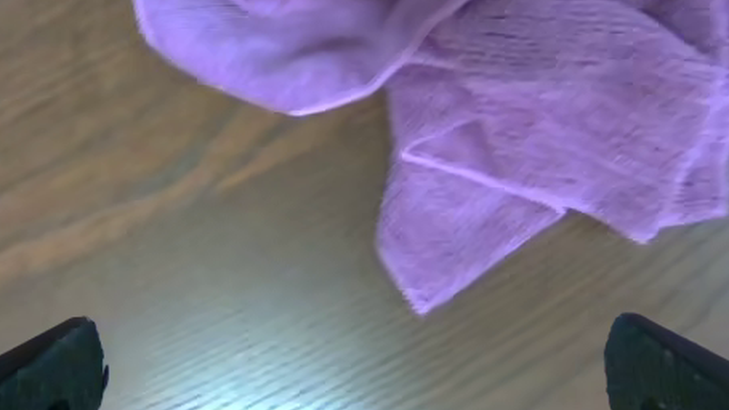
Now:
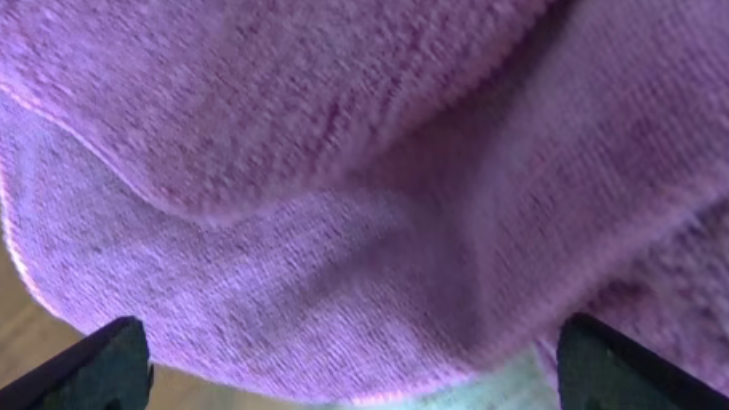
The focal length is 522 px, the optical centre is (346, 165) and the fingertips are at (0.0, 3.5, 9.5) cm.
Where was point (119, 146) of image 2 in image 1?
out of view
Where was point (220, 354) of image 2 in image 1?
[238, 78]
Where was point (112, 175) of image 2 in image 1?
out of view
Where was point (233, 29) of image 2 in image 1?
out of view
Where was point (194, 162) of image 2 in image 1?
out of view
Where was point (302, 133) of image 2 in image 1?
out of view
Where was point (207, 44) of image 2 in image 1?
out of view
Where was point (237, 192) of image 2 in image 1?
out of view
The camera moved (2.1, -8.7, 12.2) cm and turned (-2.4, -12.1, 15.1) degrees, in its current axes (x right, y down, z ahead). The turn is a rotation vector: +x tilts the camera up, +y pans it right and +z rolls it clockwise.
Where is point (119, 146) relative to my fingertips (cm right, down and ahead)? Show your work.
Same point in image 1: out of view, so can't triangulate
Depth by eye ≈ 12.0 cm
Right of the camera = (x − centre x) × depth ÷ focal length = (119 − 346) × 12.0 ÷ 522 = -5.2 cm
Down from the camera = (y − centre y) × depth ÷ focal length = (146 − 165) × 12.0 ÷ 522 = -0.4 cm
Offset = (right, down, depth) − fingertips = (-5.2, -0.4, 12.0) − (0.0, 3.5, 9.5) = (-5.2, -3.9, 2.5) cm
Would the fingertips close on that exact spot? no
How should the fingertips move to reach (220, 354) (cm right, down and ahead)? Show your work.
Same point in image 1: (238, 78)
Lens distortion: small
With the camera's turn undone = (238, 78) rotated by (2.4, 12.1, -15.1) degrees = (327, 74)
Disparity in y = 74 − 354 = -280 px
Pixels from centre = 74 − 165 = -91 px
Depth = (focal length × move down − pixels from centre × move ahead) ÷ disparity = (522 × (-8.7) − (-91) × 12.2) ÷ (-280) = (-4541.4 − (-1110.2)) ÷ (-280) = -3431.2 ÷ (-280) = 12.3 cm
Right of the camera = (x − centre x) × depth ÷ focal length = (220 − 346) × 12.3 ÷ 522 = -3.0 cm
Down from the camera = (y − centre y) × depth ÷ focal length = (354 − 165) × 12.3 ÷ 522 = 4.5 cm
Offset = (right, down, depth) − fingertips = (-3.0, 4.5, 12.3) − (0.0, 3.5, 9.5) = (-3.0, 1.0, 2.8) cm
Would the fingertips close on that exact spot? no
